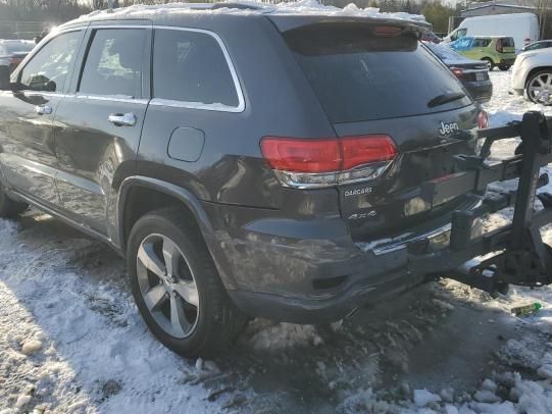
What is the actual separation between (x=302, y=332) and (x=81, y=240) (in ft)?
8.23

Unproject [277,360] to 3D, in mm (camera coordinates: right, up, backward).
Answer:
(5, -856, -3046)

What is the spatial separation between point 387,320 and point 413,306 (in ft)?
0.92

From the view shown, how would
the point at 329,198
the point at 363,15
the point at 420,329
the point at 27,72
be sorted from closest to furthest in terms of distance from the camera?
the point at 329,198 < the point at 363,15 < the point at 420,329 < the point at 27,72

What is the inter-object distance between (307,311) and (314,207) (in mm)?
480

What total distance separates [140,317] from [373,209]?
1.80 meters

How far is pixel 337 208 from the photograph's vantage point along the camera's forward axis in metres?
2.37

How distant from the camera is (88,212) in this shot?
3.67 metres

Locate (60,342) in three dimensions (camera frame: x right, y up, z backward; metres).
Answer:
(-1.29, -0.81, -3.25)

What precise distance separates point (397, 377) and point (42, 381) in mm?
1886

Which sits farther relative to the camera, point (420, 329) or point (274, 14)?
point (420, 329)

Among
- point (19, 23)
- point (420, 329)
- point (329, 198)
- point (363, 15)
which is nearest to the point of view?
point (329, 198)

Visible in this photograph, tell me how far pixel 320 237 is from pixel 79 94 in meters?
2.16

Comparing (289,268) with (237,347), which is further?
(237,347)

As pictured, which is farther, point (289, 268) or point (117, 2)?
point (117, 2)

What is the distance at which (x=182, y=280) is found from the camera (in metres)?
3.00

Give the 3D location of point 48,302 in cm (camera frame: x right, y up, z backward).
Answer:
(-156, -65, -371)

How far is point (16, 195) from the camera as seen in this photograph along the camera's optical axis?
183 inches

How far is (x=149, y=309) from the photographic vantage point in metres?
3.21

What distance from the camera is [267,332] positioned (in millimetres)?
3257

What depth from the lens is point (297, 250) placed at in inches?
93.1

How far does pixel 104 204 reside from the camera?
11.2ft

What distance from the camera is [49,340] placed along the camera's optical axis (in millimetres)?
3266
